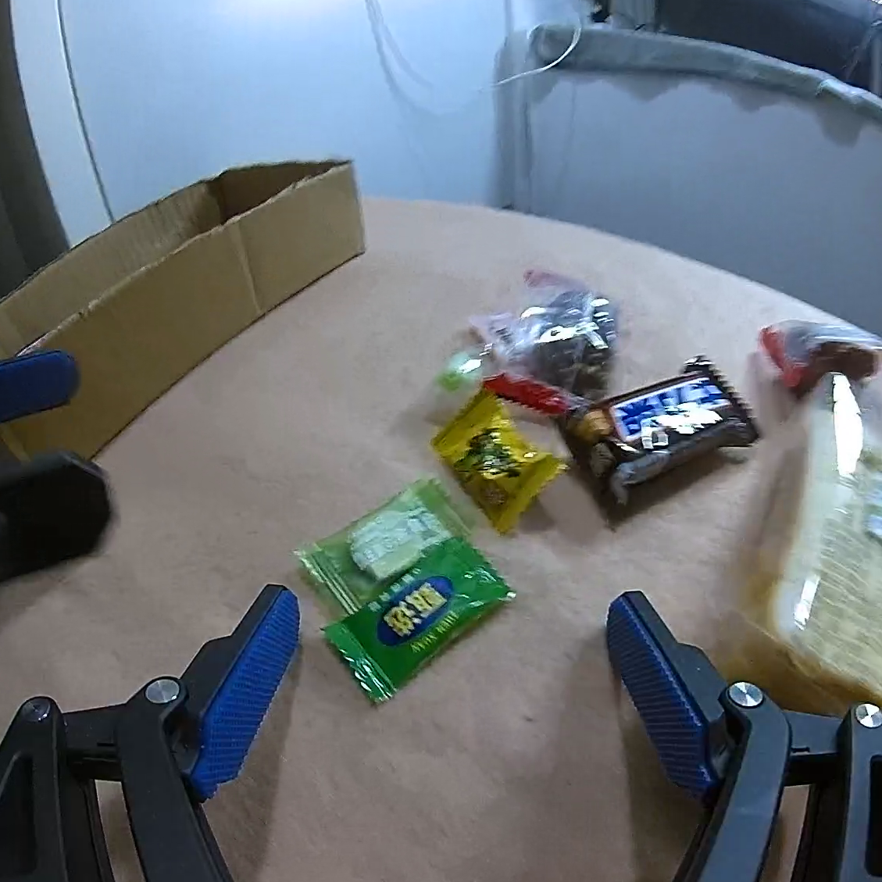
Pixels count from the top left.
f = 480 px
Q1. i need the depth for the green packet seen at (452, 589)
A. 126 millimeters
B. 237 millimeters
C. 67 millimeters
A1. A

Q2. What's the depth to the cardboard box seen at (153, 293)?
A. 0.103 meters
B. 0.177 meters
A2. B

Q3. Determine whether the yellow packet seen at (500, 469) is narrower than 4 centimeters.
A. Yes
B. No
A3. A

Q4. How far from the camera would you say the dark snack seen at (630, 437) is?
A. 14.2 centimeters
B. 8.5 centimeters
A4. A

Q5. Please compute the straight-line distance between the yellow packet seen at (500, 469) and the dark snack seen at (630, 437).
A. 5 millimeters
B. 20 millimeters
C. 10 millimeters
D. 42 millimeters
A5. D

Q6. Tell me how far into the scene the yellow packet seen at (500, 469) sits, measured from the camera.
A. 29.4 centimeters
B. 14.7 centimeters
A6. B

